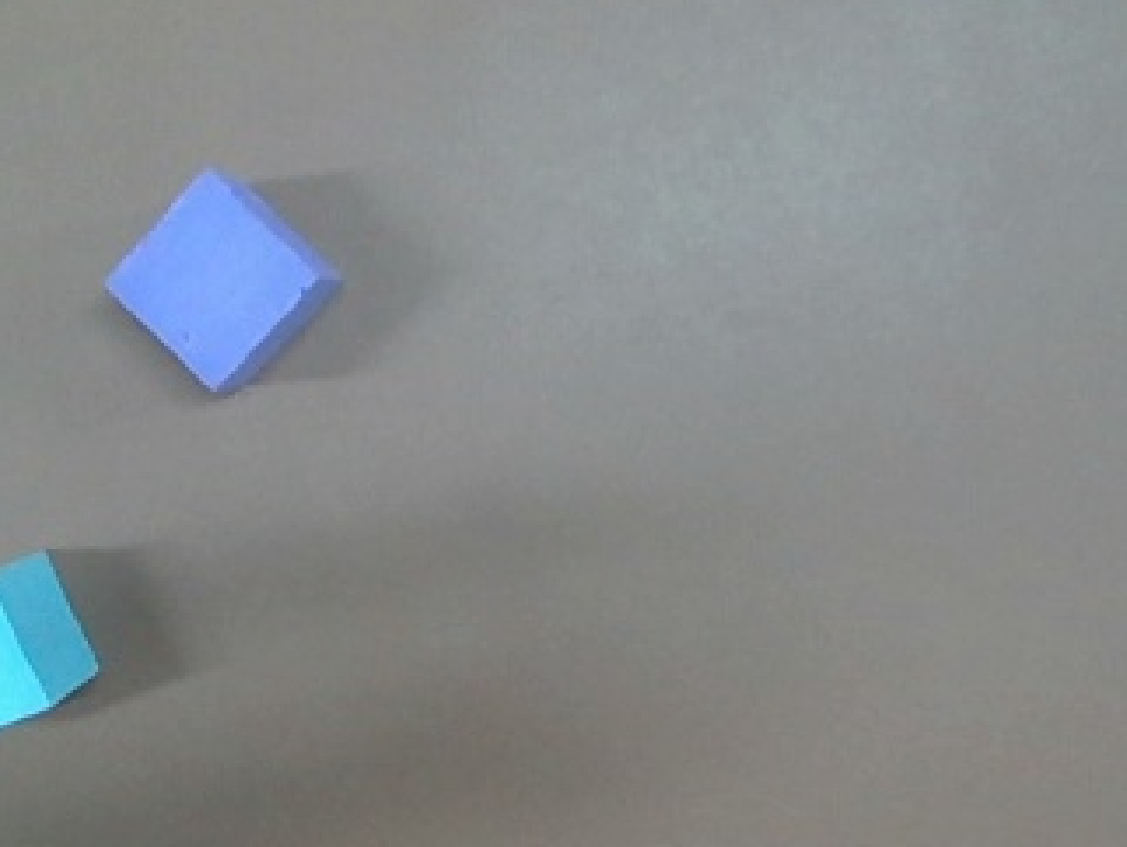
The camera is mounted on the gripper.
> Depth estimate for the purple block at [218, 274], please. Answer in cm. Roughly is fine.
~51 centimeters
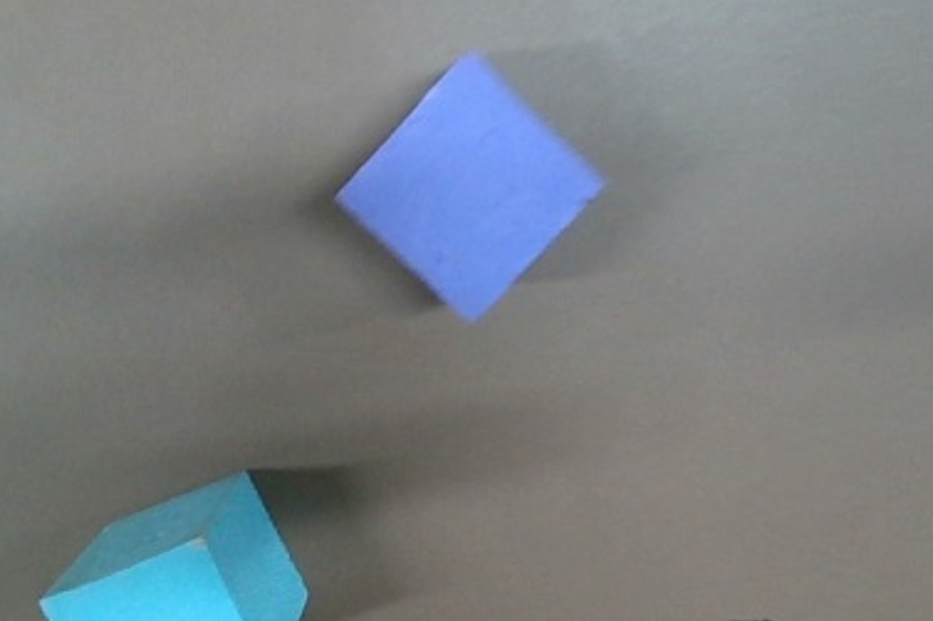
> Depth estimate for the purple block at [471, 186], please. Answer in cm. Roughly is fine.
~29 centimeters
